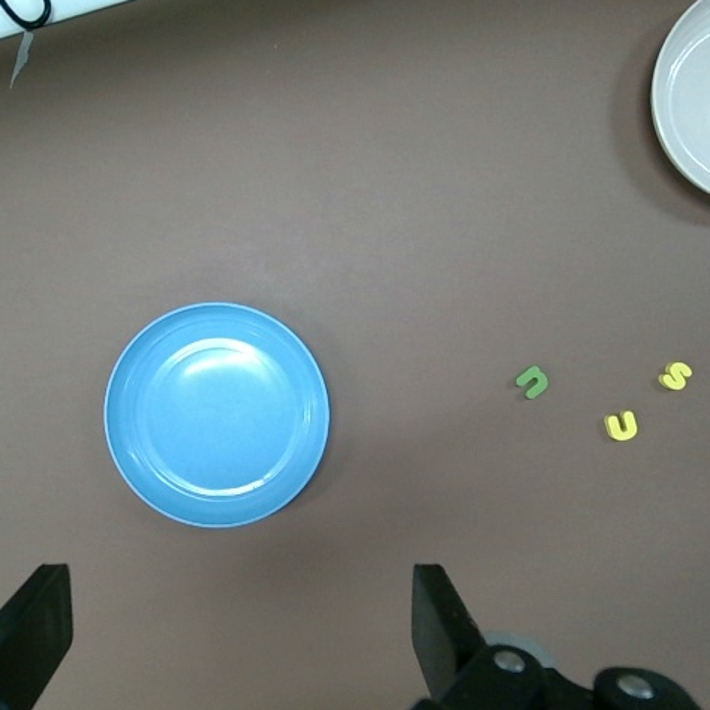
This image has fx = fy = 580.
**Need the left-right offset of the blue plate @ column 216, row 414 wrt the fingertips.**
left 4.8 cm

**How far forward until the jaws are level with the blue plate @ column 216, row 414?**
36.0 cm

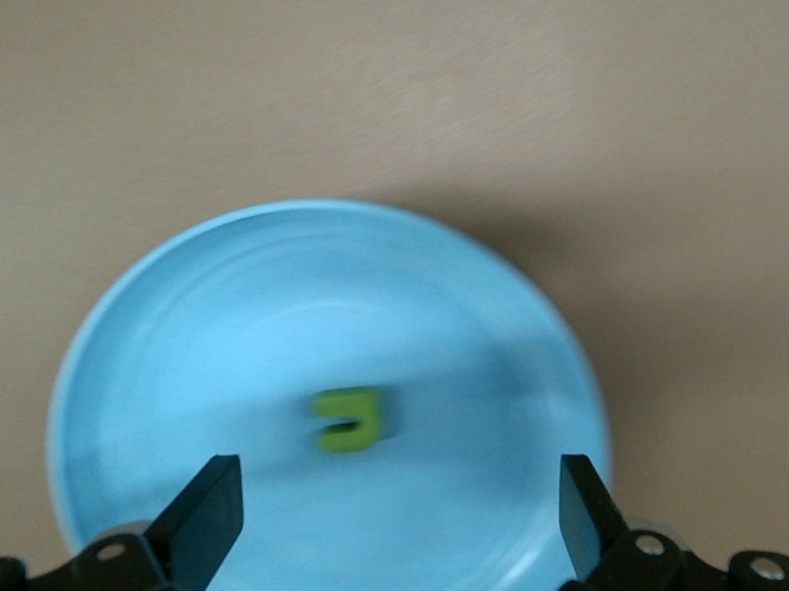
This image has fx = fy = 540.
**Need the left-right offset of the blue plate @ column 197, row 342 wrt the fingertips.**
left 7.9 cm

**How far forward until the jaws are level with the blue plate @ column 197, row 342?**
3.9 cm

